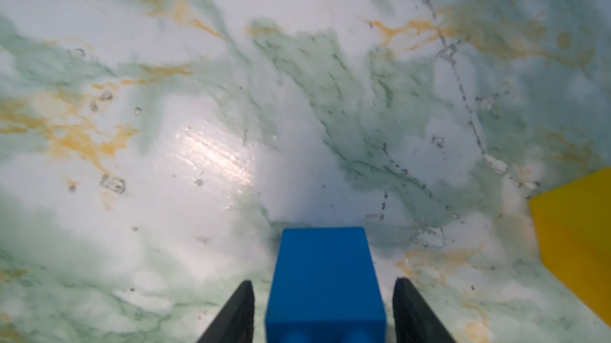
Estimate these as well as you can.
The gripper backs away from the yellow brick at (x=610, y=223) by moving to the left.
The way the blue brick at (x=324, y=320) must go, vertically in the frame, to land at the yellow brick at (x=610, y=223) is up.
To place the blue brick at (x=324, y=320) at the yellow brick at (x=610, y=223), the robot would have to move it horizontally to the right in the image.
